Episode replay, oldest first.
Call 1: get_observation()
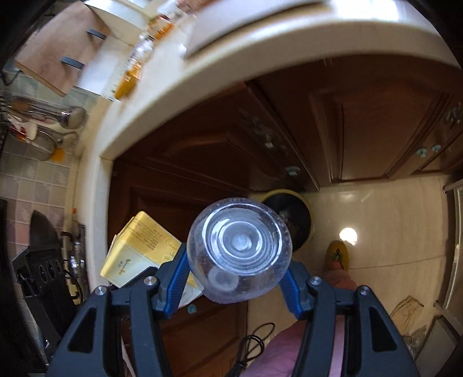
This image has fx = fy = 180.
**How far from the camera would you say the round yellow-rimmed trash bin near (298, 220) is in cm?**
72.2 centimeters

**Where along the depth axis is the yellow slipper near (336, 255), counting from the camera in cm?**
62.7 centimeters

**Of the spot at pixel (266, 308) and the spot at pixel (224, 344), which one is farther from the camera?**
the spot at pixel (266, 308)

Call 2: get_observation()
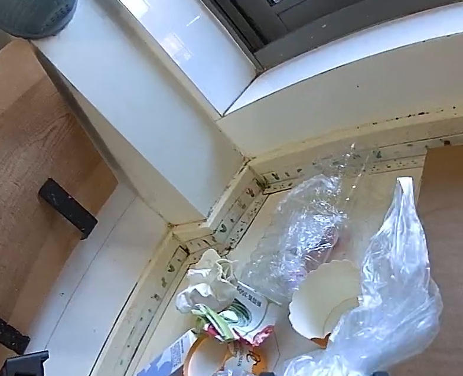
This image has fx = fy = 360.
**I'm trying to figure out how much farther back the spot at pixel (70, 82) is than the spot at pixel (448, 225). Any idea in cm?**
12.6 centimeters

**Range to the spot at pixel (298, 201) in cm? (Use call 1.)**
63.8 centimeters

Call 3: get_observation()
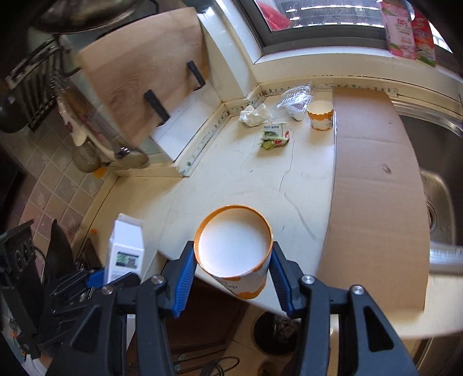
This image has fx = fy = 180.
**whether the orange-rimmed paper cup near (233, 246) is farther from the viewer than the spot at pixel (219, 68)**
no

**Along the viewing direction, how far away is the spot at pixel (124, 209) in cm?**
50.7 centimeters

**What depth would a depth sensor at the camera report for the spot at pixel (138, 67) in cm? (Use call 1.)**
25.0 centimeters

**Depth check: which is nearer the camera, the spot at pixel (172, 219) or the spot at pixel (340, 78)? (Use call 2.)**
the spot at pixel (340, 78)

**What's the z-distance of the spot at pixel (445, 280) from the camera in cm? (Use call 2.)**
20.1 centimeters

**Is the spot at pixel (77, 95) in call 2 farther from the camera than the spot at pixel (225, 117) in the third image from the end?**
yes

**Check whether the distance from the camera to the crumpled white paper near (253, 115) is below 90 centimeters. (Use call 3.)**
yes

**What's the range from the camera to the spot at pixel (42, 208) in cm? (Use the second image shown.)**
35.8 centimeters

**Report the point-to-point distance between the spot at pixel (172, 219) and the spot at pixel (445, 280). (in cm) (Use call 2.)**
36.4 centimeters

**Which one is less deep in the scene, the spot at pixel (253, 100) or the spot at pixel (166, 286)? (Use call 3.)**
the spot at pixel (166, 286)

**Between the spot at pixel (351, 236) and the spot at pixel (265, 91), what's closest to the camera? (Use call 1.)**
the spot at pixel (265, 91)

